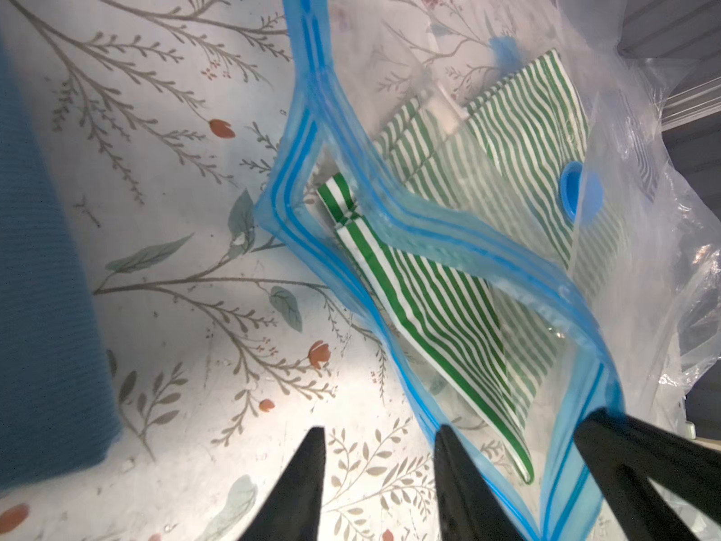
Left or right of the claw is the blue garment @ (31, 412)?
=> left
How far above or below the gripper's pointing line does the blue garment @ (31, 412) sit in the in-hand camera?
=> up: 3.1 cm
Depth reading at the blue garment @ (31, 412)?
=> around 6.7 cm
